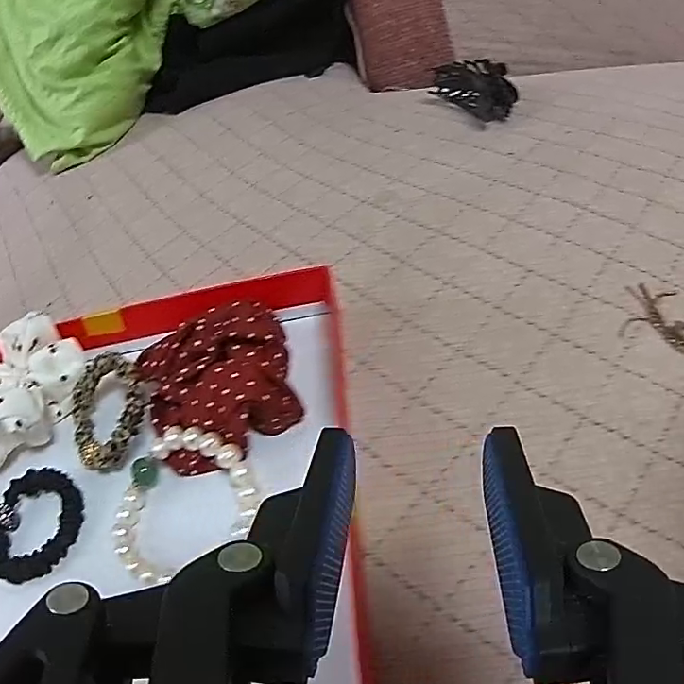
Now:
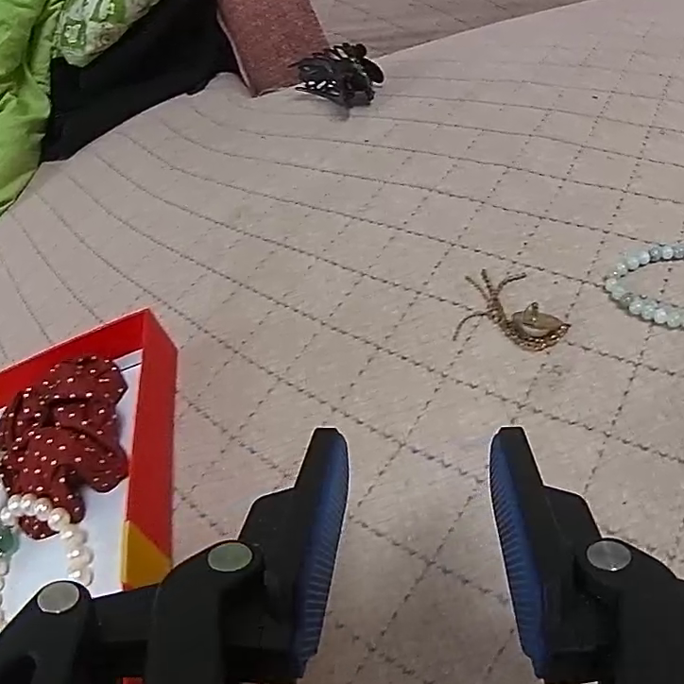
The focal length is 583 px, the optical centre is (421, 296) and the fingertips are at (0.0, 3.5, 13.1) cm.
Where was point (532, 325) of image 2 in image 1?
out of view
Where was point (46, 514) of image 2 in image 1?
[215, 449]
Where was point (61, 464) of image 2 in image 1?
[247, 400]
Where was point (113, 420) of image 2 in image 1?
[288, 366]
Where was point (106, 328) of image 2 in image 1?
[277, 278]
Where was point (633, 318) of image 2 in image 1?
out of view
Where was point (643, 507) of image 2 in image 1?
out of view
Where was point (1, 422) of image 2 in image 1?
[150, 352]
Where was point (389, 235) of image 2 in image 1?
[549, 241]
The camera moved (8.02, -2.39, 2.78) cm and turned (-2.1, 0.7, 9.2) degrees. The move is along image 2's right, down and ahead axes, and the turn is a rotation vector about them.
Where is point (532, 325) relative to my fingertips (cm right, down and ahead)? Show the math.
Same point in image 1: out of view, so can't triangulate
Estimated depth ≈ 23.2 cm
Right of the camera = (x - centre x) · depth / focal length = (532 - 421) · 23.2 / 583 = 4.4 cm
Down from the camera = (y - centre y) · depth / focal length = (325 - 296) · 23.2 / 583 = 1.2 cm
Offset = (right, down, depth) - fingertips = (4.4, 1.2, 23.2) - (0.0, 3.5, 13.1) = (4.4, -2.3, 10.1) cm
If I closed now, would that point be between the fingertips? no
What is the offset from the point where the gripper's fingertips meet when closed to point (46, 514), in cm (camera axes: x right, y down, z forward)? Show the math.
Same point in image 1: (215, 449)
Lens distortion: too large to triangulate
Estimated depth ≈ 19.3 cm
Right of the camera ≈ -15.6 cm
Down from the camera ≈ 9.0 cm
Offset = (right, down, depth) - fingertips = (-15.6, 9.0, 19.3) - (0.0, 3.5, 13.1) = (-15.6, 5.5, 6.2) cm
If I closed now, would that point be between the fingertips? no
